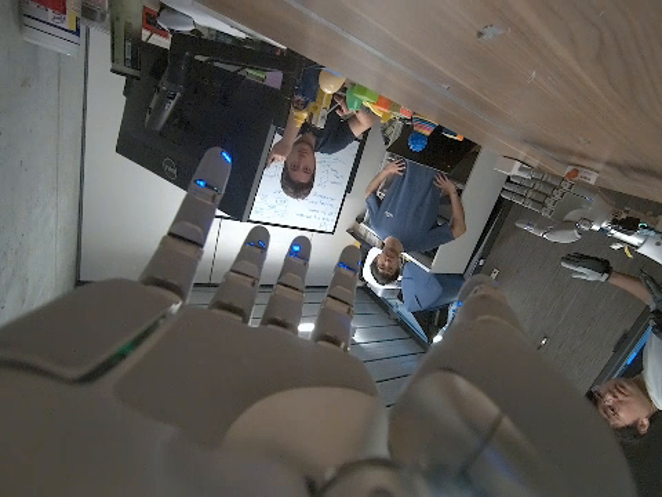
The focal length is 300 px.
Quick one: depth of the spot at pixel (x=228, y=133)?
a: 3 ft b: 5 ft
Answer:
a
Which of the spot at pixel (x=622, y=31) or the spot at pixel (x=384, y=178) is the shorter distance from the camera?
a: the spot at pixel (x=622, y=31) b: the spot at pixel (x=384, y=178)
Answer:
a
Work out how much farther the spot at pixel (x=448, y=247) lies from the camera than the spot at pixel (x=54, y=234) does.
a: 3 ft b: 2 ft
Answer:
a
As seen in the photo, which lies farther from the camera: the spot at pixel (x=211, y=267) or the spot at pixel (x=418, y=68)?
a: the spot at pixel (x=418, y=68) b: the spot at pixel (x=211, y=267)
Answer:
b
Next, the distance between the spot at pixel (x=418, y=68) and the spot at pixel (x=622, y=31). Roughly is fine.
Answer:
1 ft
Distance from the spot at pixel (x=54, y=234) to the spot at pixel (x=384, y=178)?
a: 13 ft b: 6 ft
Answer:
b
